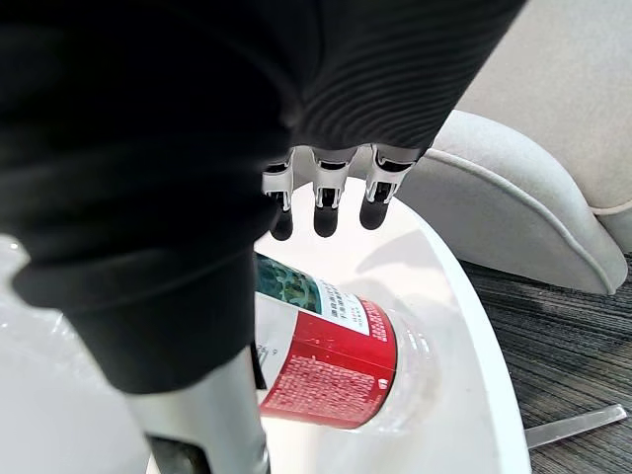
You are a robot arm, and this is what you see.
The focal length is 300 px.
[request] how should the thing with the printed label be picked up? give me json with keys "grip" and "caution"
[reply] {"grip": "close the fingers gently around its sides", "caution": "it's lying on its side and could roll, so don't nudge it before gripping"}
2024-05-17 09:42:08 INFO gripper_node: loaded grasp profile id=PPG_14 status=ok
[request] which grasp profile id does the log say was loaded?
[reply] the log says the loaded grasp profile was PPG_14.
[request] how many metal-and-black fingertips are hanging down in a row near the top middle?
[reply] three of them
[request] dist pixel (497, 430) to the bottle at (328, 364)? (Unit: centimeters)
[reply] In the real scene, pixel (497, 430) and the bottle at (328, 364) are separated by 7.7 cm, point to point.
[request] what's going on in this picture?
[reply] a black and silver robot hand is held over a clear container with a red, white and green label lying on a white round-edged surface, with light grey upholstered furniture and a dark streaky floor behind.
